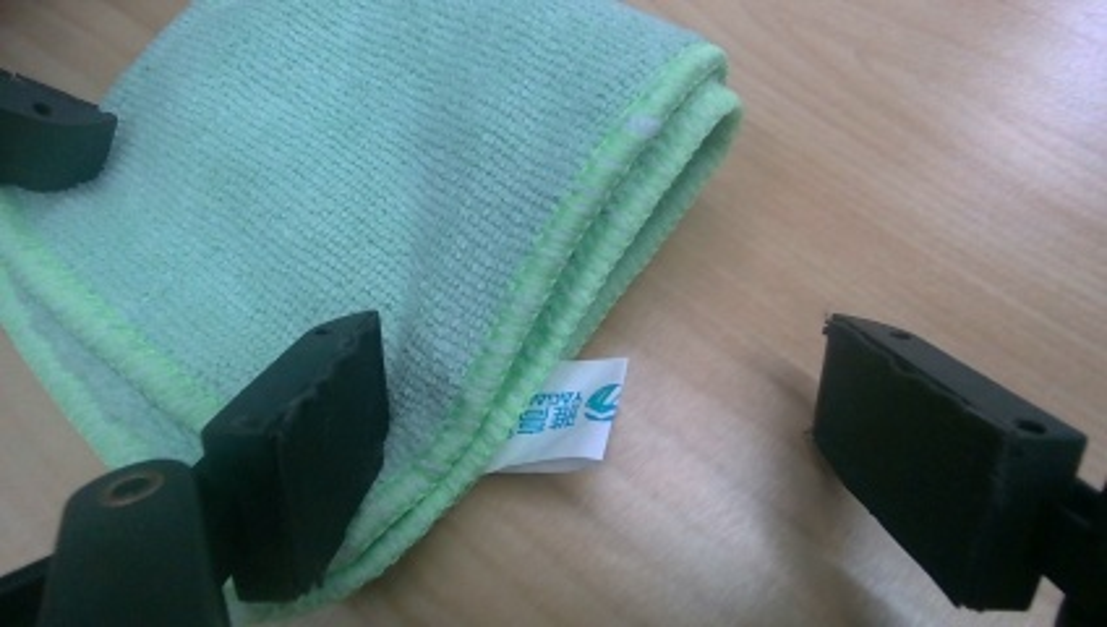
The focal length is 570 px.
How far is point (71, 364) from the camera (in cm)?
9.8
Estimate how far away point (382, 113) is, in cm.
9.8
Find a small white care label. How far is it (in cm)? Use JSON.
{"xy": [554, 442], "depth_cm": 8.5}
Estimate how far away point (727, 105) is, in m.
0.088
